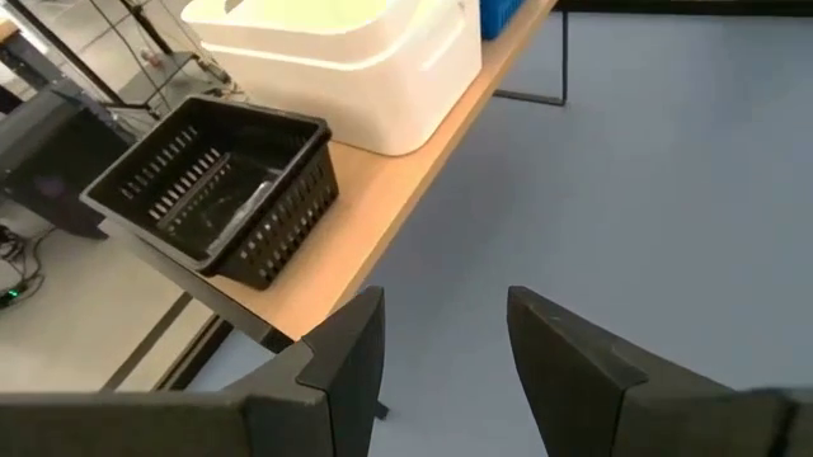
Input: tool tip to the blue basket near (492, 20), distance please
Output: around 0.308 m
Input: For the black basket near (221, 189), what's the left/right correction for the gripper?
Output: 0.168 m left
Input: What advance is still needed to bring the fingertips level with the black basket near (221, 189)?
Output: around 0.236 m
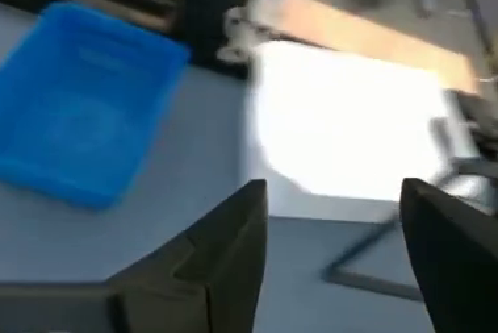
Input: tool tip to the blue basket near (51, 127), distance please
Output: around 0.316 m
